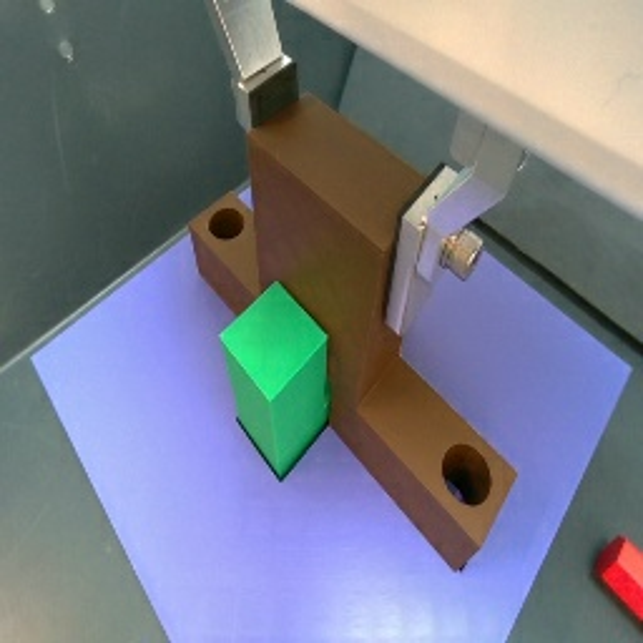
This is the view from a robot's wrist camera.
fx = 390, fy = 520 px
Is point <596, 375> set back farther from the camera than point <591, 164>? Yes
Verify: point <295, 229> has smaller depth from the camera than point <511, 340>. Yes
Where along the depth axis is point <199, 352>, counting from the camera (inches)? The camera is separated from point <199, 352> by 8.3 inches.
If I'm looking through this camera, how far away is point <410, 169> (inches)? In this image, the depth of point <410, 169> is roughly 4.9 inches.
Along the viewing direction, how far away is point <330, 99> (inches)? Point <330, 99> appears at a camera distance of 15.5 inches.
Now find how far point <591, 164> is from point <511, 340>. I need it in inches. The distance from point <511, 340> to point <591, 164> is 6.6 inches.
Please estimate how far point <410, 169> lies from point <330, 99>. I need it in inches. distance from point <410, 169> to point <330, 99> is roughly 11.7 inches
